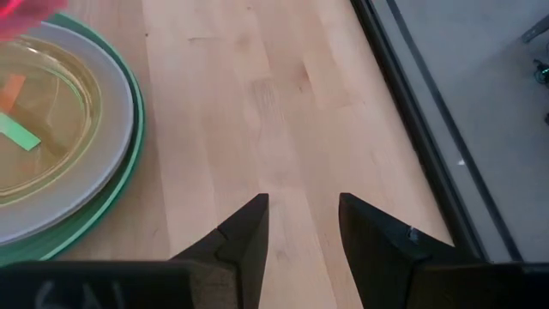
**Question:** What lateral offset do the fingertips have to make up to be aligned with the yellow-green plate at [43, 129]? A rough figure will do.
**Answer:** 20 centimeters left

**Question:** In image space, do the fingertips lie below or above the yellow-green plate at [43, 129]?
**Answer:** Below

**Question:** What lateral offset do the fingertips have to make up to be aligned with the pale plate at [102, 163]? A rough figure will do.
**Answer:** 15 centimeters left

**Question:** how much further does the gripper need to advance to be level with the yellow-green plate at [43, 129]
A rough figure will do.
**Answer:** About 12 centimeters

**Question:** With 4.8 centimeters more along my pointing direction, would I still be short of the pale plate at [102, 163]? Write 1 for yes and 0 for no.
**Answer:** 1

